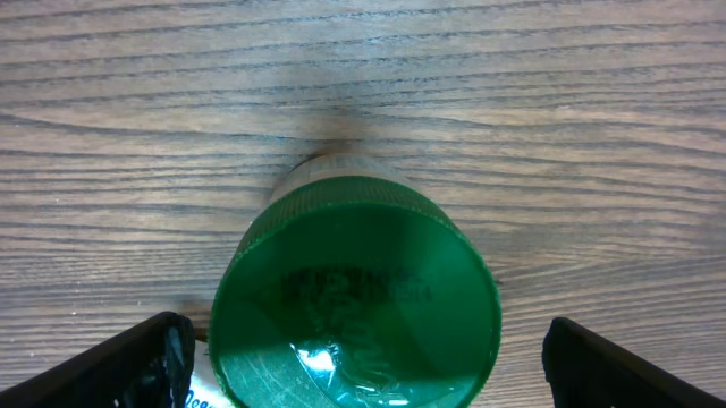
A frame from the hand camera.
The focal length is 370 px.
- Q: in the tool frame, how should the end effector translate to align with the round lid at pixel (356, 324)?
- Left 0.001 m; up 0.015 m
